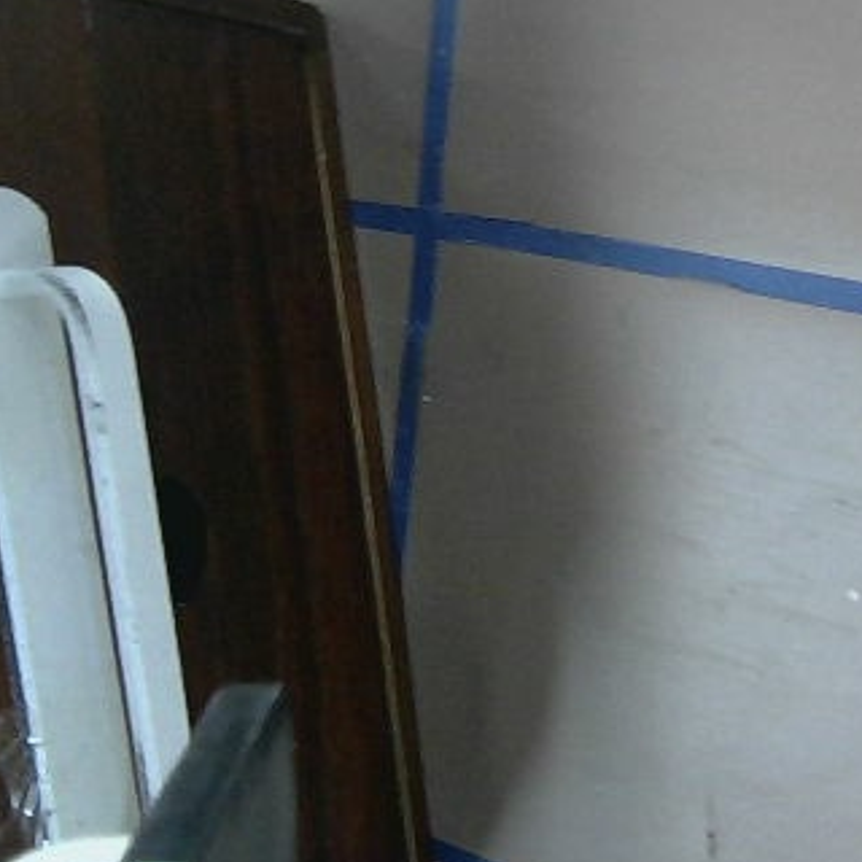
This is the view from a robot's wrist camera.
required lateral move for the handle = left
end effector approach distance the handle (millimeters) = 152
